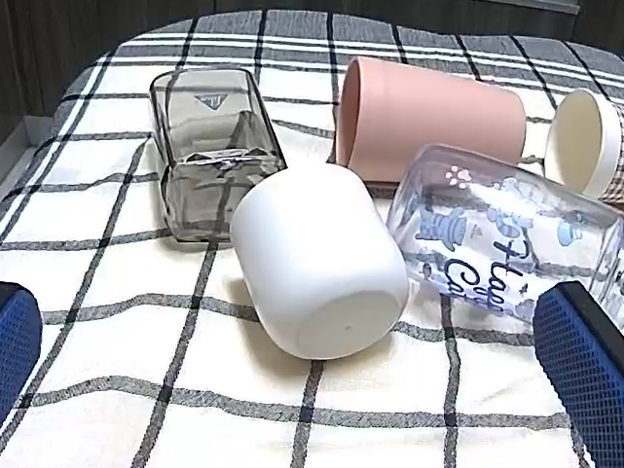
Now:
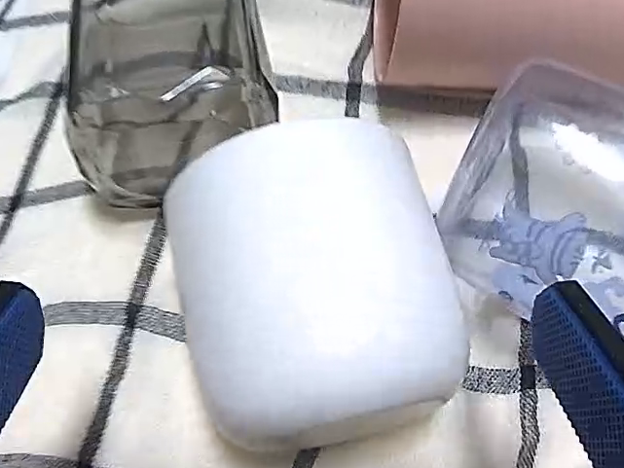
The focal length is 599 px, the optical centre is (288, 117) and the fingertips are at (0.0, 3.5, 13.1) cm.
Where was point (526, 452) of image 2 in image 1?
[453, 369]
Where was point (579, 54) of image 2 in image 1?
[467, 146]
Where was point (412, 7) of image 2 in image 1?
[363, 129]
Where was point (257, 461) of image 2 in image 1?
[285, 375]
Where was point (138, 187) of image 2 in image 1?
[195, 231]
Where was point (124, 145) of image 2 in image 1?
[186, 204]
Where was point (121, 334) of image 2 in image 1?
[189, 312]
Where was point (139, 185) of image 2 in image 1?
[195, 230]
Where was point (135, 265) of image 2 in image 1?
[195, 275]
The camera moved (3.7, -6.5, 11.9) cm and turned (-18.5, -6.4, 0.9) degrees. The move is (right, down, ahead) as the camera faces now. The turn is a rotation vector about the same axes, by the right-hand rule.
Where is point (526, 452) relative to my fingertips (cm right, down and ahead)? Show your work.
Same point in image 1: (453, 369)
Lens distortion: too large to triangulate
Depth ≈ 14.2 cm
Right of the camera ≈ 6.8 cm
Down from the camera ≈ 9.6 cm
Offset = (right, down, depth) − fingertips = (6.8, 9.6, 14.2) − (0.0, 3.5, 13.1) = (6.8, 6.1, 1.1) cm
Would the fingertips close on that exact spot? no
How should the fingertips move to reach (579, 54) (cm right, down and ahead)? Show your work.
Same point in image 1: (467, 146)
Lens distortion: too large to triangulate
Depth ≈ 19.2 cm
Right of the camera ≈ 10.2 cm
Down from the camera ≈ -2.2 cm
Offset = (right, down, depth) − fingertips = (10.2, -2.2, 19.2) − (0.0, 3.5, 13.1) = (10.2, -5.7, 6.1) cm
Would the fingertips close on that exact spot? no
